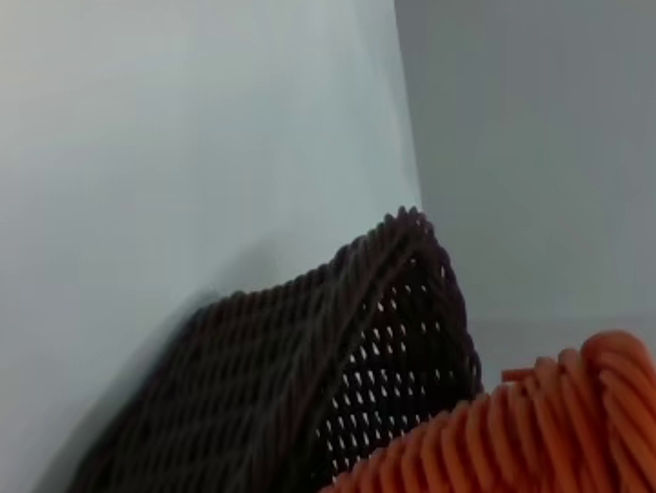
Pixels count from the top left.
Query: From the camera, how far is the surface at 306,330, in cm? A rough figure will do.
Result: Looks like 34 centimetres.
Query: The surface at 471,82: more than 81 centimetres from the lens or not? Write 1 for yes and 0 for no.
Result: 1
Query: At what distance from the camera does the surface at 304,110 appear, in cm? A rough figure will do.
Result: About 56 centimetres.
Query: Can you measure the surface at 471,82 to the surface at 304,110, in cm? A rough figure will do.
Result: Just about 68 centimetres.
